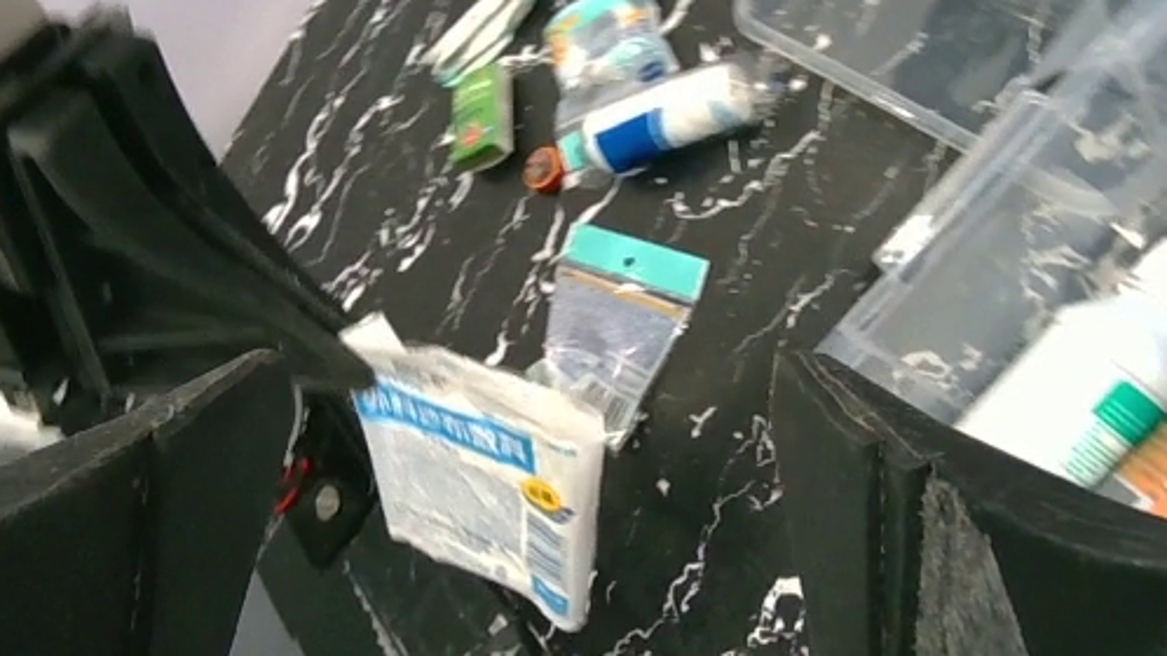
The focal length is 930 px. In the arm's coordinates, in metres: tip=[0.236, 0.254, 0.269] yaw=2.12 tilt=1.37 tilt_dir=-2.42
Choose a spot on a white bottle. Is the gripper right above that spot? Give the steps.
White bottle: at (1107, 371)
Going straight down, the gripper lands at: (977, 535)
Error right in the picture ≈ 0.060 m
Error up in the picture ≈ 0.038 m
Picture right, in the arm's axes = (cos(yaw), sin(yaw)) = (cos(2.12), sin(2.12)) = (-0.522, 0.853)
Picture up, in the arm's axes = (-sin(yaw), cos(yaw)) = (-0.853, -0.522)
Move = error right × picture right + error up × picture up = 0.060 × (-0.522, 0.853) + 0.038 × (-0.853, -0.522) = (-0.064, 0.031) m
New position = tip + move = (0.236, 0.254) + (-0.064, 0.031) = (0.172, 0.285) m
Length of the move = √((-0.064)² + 0.031²) = 0.071 m
Lined up (within 0.02 m)? 0.071 ≥ 0.02, so no
